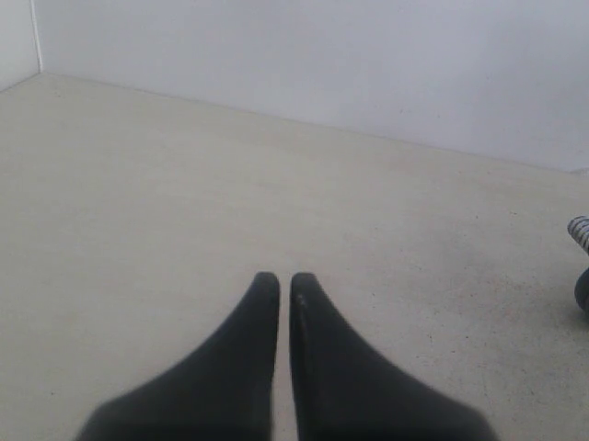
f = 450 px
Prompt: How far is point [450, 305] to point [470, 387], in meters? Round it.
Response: Best guess: 0.08 meters.

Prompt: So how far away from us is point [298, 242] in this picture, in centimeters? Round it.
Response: Depth: 44 centimeters.

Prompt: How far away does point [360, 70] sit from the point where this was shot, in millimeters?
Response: It's about 618 millimeters away.

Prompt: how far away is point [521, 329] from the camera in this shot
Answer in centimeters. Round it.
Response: Point [521, 329] sits about 39 centimeters away.

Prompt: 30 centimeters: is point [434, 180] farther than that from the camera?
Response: Yes

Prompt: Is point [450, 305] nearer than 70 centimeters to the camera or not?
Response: Yes

